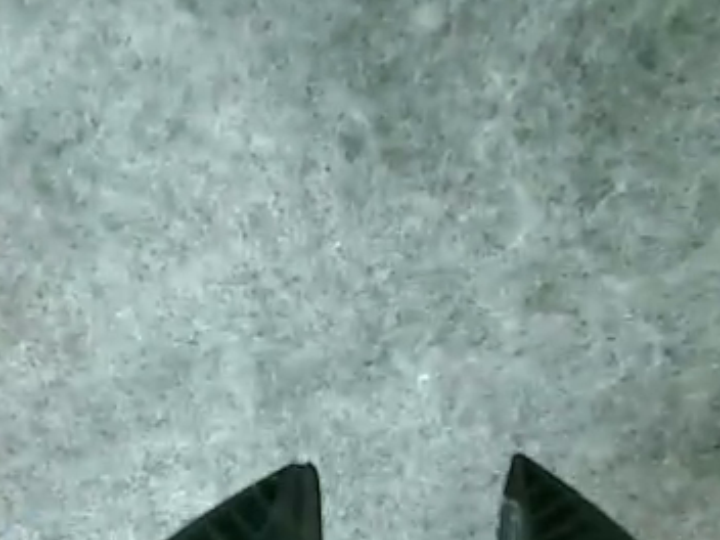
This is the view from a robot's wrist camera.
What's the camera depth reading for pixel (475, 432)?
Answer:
7.0 in
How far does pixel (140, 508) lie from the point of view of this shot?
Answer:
7.2 in
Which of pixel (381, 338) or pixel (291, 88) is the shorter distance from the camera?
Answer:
pixel (291, 88)
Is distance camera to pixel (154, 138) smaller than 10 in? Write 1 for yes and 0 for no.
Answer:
1
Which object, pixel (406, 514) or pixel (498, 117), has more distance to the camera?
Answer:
pixel (406, 514)
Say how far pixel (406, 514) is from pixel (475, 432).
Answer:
1.0 in
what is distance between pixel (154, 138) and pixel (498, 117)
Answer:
2.1 in
